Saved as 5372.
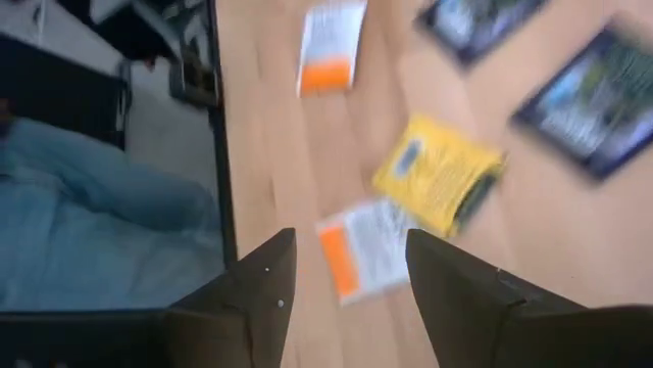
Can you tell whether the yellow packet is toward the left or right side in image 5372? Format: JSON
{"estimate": "right"}

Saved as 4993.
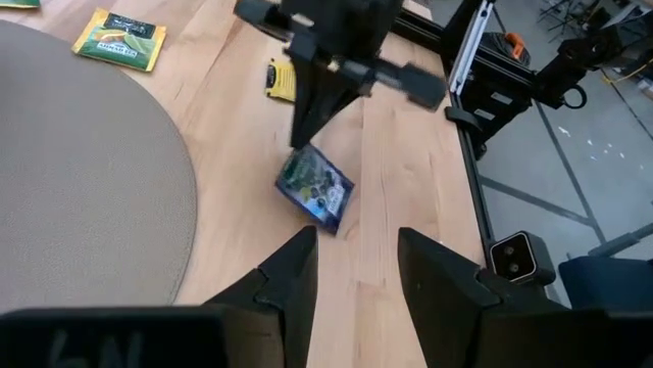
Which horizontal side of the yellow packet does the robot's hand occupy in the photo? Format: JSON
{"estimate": "right"}

